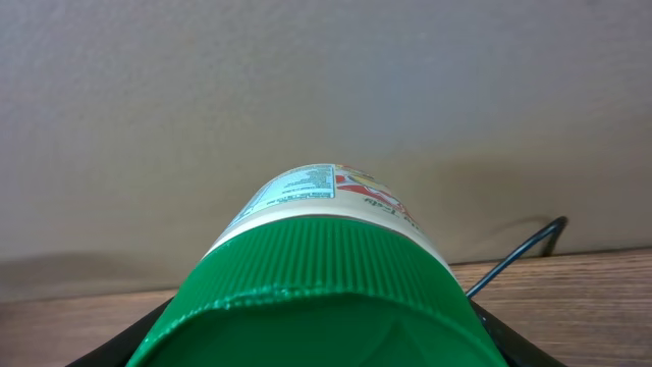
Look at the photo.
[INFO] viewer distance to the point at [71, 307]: 18.8 in
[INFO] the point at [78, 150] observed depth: 9.8 in
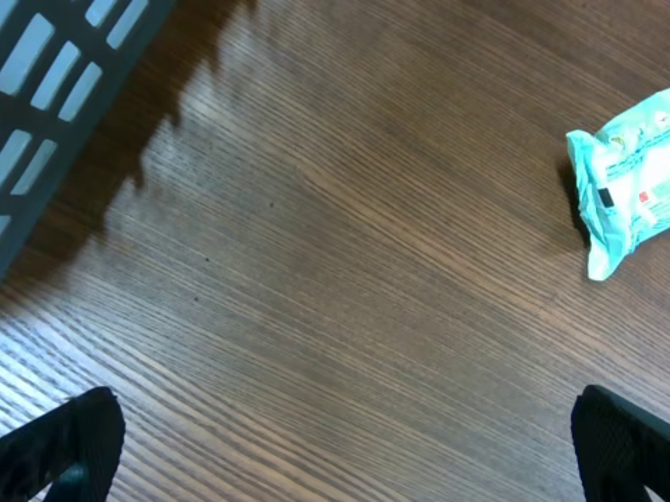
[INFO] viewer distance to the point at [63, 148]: 8.4 in
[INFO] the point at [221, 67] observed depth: 9.7 in
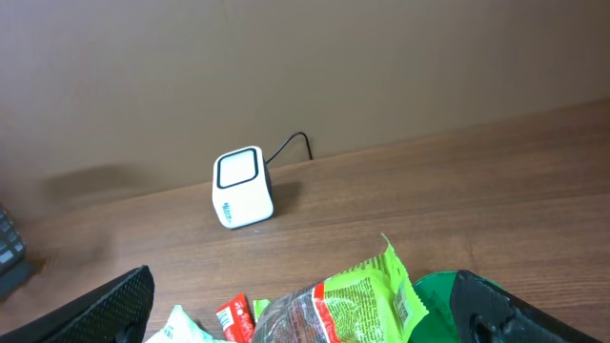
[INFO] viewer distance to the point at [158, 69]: 23.4 in
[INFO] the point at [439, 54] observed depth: 20.3 in
